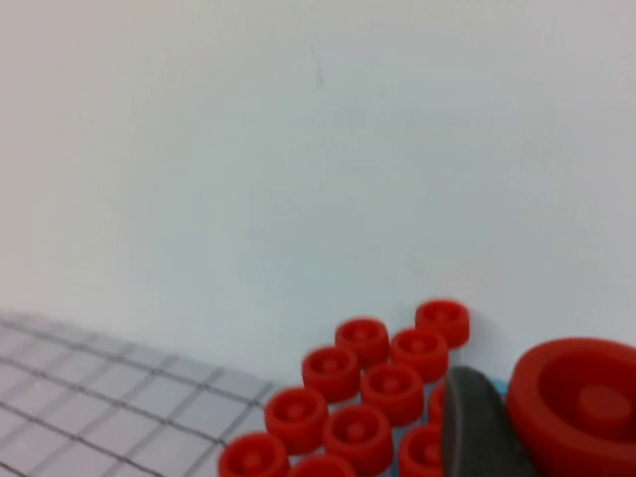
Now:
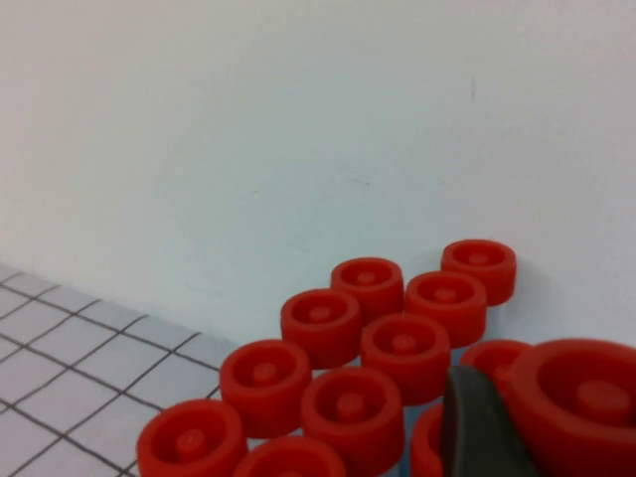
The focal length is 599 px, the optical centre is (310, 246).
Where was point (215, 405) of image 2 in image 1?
[265, 436]
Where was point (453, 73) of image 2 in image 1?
[415, 179]
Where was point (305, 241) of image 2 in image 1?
[310, 296]
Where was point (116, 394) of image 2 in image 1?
[163, 424]
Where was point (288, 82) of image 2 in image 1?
[292, 180]
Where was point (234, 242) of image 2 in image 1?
[251, 297]
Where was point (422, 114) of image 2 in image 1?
[394, 206]
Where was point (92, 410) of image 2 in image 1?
[146, 439]
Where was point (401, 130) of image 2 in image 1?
[380, 217]
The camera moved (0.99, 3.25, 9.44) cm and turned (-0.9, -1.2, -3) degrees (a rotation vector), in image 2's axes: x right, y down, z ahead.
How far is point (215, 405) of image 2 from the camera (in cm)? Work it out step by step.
Same point in image 1: (265, 436)
Lens distortion: small
Without the rotation = (265, 436) rotated by (0.9, 1.2, 3) degrees = (268, 423)
Shift in x = 268 - 215 = 53 px
Pixels from centre = 268 - 310 = -42 px
Depth = (focal length × move right - pixels from centre × move ahead) / shift = (599 × 0.99 - (-42) × 9.44) / 53 = (593.01 - (-396.48)) / 53 = 989.49 / 53 = 18.7 cm
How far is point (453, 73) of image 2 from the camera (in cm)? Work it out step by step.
Same point in image 1: (415, 179)
Lens distortion: small
Without the rotation = (415, 179) rotated by (0.9, 1.2, 3) degrees = (432, 175)
Shift in y = 175 - 73 = 102 px
Pixels from centre = 175 - 246 = -71 px
Depth = (focal length × move down - pixels from centre × move ahead) / shift = (599 × 3.25 - (-71) × 9.44) / 102 = (1946.75 - (-670.24)) / 102 = 2616.99 / 102 = 25.7 cm
